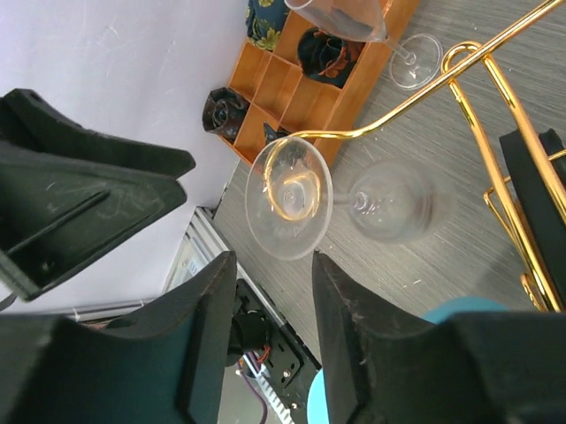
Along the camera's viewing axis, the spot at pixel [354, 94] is 46.1 cm out.
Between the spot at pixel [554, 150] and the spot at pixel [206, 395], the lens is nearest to the spot at pixel [206, 395].
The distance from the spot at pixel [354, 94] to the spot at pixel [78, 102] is 40.7 cm.
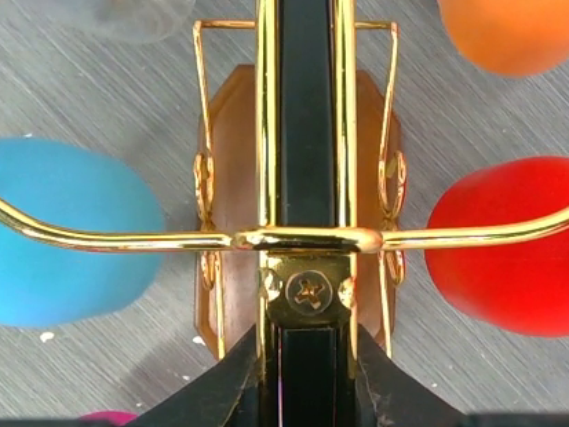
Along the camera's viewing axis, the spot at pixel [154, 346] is 38.0 cm out.
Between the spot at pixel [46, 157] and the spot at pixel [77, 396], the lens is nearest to the spot at pixel [46, 157].
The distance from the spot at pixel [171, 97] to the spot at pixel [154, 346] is 17.4 cm.
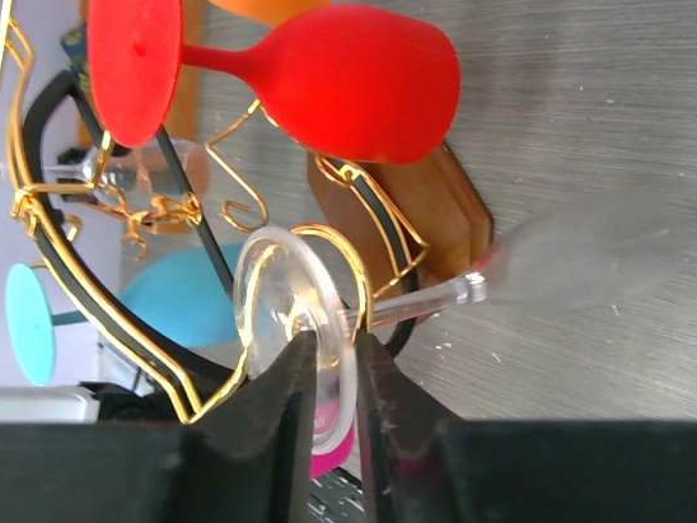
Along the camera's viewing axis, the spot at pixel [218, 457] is 4.3 cm out.
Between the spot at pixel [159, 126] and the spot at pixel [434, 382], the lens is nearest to the spot at pixel [159, 126].
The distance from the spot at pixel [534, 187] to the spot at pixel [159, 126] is 27.6 cm.
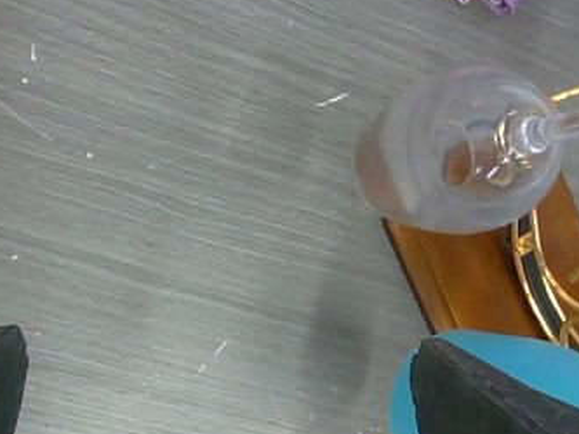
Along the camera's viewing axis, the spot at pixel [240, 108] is 42.9 cm out.
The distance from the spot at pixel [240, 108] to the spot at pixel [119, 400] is 19.2 cm.
